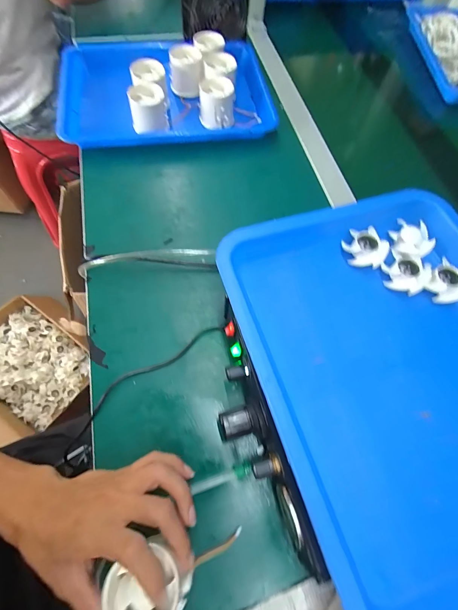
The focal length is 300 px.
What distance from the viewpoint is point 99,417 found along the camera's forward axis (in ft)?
0.990

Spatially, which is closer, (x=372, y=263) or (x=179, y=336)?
(x=372, y=263)

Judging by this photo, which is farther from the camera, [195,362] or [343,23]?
[343,23]

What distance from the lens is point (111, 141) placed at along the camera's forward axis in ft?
1.523

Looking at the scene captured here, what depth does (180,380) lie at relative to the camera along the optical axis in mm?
328

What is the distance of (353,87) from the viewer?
1.212 meters

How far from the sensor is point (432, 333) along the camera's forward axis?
11.85 inches

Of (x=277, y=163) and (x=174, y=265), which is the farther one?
(x=277, y=163)

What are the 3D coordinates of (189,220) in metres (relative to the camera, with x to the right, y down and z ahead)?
(-0.056, -0.120, 0.430)

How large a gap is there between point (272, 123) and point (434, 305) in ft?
1.181

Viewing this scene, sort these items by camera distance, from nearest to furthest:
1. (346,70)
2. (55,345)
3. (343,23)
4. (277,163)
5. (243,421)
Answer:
(243,421) → (277,163) → (343,23) → (55,345) → (346,70)

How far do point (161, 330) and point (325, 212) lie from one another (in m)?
0.221

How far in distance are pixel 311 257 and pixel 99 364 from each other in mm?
254

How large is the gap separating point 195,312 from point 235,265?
3.79 inches

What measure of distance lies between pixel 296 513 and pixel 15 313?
3.682 feet

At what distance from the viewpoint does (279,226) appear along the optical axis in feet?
0.989

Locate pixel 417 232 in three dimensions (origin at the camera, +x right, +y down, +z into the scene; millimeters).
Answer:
(202, -78, 324)

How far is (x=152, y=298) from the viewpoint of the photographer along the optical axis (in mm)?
365

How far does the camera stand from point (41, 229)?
4.121 feet

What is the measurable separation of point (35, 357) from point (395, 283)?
103.5 cm

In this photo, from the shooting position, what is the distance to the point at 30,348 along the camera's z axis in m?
0.962

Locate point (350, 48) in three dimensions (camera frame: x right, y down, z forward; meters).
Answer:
(0.343, -0.729, 0.857)

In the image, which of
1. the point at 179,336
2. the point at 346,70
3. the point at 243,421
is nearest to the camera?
the point at 243,421
